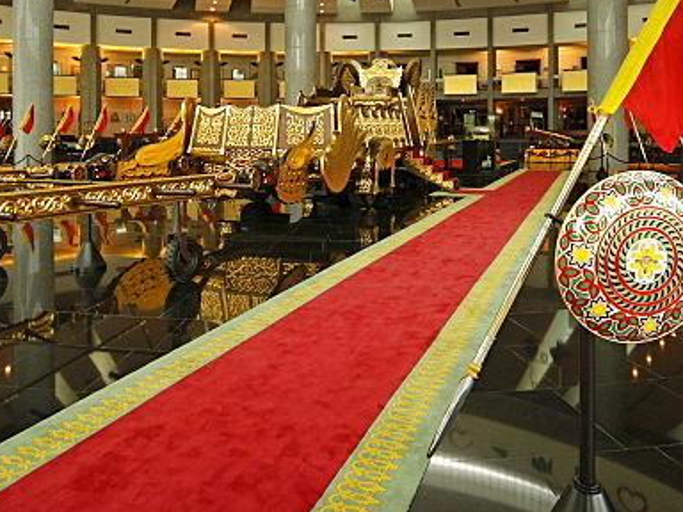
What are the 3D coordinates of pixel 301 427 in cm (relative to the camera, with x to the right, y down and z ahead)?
(-15, 59, 269)

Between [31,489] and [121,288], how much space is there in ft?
9.01

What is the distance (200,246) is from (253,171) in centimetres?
252

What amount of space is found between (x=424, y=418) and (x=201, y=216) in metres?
6.67

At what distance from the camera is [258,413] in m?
2.81

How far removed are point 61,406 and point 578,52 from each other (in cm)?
2909

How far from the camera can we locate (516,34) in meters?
28.0

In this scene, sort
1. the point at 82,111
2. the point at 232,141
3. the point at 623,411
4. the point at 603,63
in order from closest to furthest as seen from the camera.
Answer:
the point at 623,411
the point at 232,141
the point at 603,63
the point at 82,111

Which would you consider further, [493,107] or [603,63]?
[493,107]

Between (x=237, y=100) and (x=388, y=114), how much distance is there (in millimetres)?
20196

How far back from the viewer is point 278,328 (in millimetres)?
3915

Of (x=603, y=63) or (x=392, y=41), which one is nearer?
(x=603, y=63)

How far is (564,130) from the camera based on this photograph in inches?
1095

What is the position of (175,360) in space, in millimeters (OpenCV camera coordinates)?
(-791, 450, 3387)

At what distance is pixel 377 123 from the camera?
963 cm

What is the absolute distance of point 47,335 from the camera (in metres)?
3.80

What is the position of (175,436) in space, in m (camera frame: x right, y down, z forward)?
(-0.60, 0.61, 2.60)

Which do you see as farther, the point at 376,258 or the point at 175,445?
the point at 376,258

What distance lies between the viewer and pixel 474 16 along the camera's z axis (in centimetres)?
2865

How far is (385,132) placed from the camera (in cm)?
965

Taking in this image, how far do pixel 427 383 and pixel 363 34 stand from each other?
28228 millimetres

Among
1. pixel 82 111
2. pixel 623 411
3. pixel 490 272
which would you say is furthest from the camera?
pixel 82 111

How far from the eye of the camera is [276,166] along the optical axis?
8460 mm
